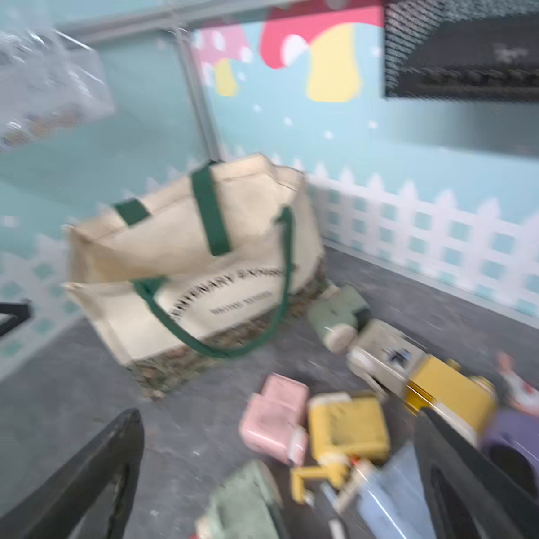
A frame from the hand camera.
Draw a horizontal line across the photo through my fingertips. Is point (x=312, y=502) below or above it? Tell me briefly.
In the photo, point (x=312, y=502) is below the fingertips.
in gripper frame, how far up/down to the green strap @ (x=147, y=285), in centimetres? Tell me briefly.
Move 8.0 cm down.
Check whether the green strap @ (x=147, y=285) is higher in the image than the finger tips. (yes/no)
Yes.
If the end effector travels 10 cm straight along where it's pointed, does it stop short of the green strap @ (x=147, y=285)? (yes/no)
Yes.
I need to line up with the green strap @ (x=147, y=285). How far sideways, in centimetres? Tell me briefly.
It comes to 14.9 cm left.
